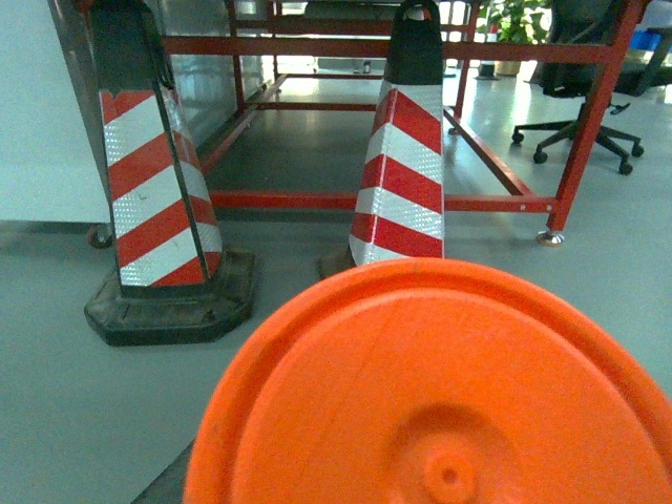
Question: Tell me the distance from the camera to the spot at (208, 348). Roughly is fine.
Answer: 0.92 meters

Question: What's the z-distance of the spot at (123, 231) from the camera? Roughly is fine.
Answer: 0.87 meters

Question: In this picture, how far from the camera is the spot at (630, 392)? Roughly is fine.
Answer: 0.08 meters

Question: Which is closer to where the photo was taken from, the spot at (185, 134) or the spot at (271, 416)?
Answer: the spot at (271, 416)

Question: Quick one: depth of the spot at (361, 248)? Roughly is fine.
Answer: 0.98 meters

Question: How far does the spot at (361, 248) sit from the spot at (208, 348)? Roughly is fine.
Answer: 0.41 meters

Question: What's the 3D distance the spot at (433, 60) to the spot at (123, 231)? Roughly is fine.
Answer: 0.71 meters

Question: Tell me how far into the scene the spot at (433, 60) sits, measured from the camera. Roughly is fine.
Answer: 0.81 meters

